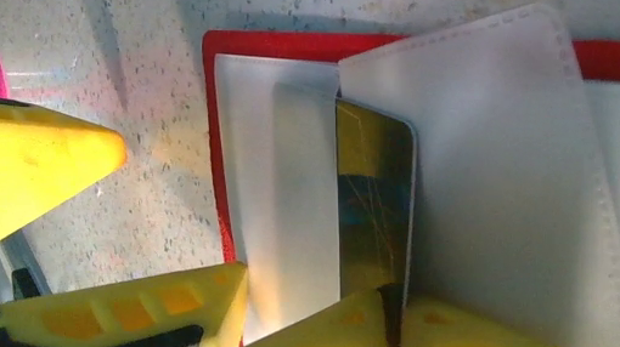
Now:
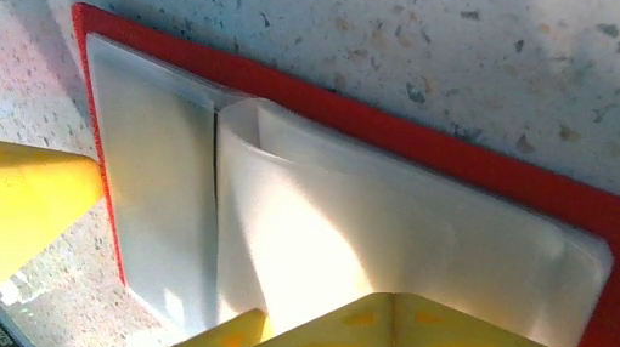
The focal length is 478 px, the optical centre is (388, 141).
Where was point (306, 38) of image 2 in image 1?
[421, 2]
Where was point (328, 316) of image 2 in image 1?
moved
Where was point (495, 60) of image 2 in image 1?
out of view
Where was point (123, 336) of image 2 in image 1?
out of view
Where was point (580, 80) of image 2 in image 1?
out of view
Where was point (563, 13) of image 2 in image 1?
out of view
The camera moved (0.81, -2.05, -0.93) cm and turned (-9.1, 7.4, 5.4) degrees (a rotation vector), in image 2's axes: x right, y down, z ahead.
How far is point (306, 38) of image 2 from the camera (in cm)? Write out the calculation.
Same point in image 1: (421, 2)
Lens distortion: small
Corrected for the turn = (421, 2) rotated by (9.1, -7.4, -5.4) degrees = (341, -85)
Disparity in y = -85 - 38 = -123 px
Pixels from centre = -85 - 141 = -226 px
Depth = (focal length * move down - pixels from centre * move ahead) / disparity = (478 * (-2.05) - (-226) * (-0.93)) / (-123) = (-979.9 - 210.18) / (-123) = -1190.08 / (-123) = 9.7 cm
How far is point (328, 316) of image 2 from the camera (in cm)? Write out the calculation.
Same point in image 1: it moved, so can't triangulate
Estimated depth: about 7.9 cm
